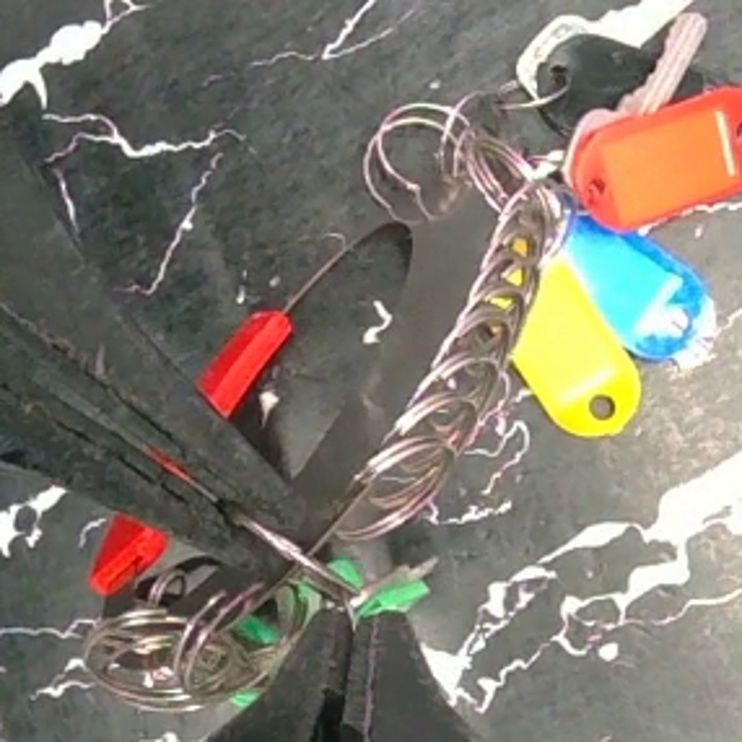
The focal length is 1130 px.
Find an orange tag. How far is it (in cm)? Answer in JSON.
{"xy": [675, 159], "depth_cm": 24.0}
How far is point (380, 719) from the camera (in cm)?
10.1
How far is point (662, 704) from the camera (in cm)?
25.9
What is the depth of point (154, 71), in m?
0.264
